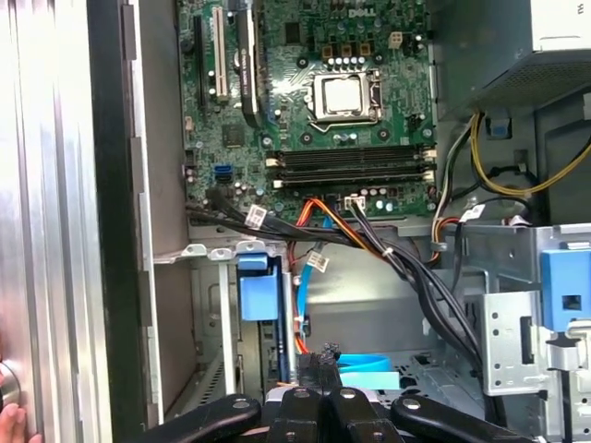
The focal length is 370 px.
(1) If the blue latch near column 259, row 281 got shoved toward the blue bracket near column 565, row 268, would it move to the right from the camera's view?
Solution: yes
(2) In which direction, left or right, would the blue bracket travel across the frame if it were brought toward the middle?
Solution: left
